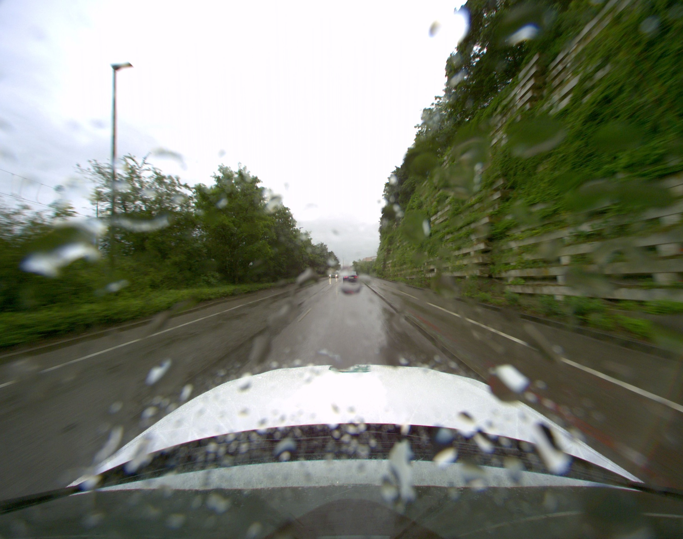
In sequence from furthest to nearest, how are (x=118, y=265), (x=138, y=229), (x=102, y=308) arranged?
(x=138, y=229) > (x=118, y=265) > (x=102, y=308)

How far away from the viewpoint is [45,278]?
6789 mm

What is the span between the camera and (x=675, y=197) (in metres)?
5.17

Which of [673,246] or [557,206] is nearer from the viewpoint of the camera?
[673,246]

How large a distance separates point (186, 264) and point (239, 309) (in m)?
5.25

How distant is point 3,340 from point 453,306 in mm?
10814

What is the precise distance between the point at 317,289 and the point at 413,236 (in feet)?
37.8

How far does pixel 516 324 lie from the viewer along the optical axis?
19.3 feet

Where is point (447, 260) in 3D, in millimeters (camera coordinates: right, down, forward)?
(5907, -410, 14909)

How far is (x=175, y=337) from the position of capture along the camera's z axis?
19.6ft

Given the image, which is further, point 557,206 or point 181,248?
point 181,248

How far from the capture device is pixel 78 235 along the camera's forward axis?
21.1 ft

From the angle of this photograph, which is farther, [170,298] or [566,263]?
[170,298]

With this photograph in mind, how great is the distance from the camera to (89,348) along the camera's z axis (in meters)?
5.07

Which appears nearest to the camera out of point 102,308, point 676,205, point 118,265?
point 676,205

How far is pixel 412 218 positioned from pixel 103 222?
23081mm

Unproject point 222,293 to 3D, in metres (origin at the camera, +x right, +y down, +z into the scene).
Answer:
(-6.19, 1.28, 12.76)

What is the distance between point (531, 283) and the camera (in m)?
8.94

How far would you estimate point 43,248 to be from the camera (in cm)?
622

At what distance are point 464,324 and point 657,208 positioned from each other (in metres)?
4.59

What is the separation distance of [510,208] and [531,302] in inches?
200

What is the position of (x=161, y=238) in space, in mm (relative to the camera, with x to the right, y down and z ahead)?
(-8407, -1329, 11626)

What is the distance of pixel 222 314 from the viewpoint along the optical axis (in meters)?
9.12
